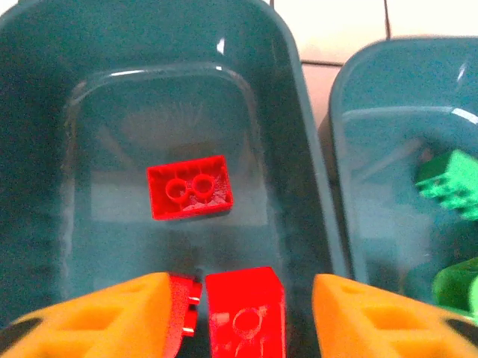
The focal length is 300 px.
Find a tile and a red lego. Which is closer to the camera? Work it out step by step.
Tile: pixel (329, 33), depth ≈ 24.1 cm
Red lego: pixel (191, 188), depth ≈ 17.7 cm
Depths: 17.7 < 24.1
Closer: red lego
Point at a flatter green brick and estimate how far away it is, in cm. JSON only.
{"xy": [447, 179], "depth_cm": 18.6}
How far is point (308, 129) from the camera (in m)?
0.148
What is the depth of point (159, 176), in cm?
17.9
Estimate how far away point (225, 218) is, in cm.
19.5
